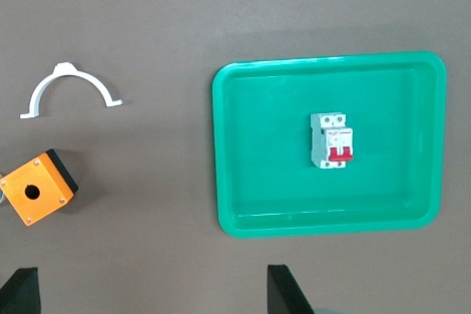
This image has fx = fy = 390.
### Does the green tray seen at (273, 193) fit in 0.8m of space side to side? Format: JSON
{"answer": true}

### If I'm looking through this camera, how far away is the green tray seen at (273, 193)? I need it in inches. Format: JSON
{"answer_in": 24}

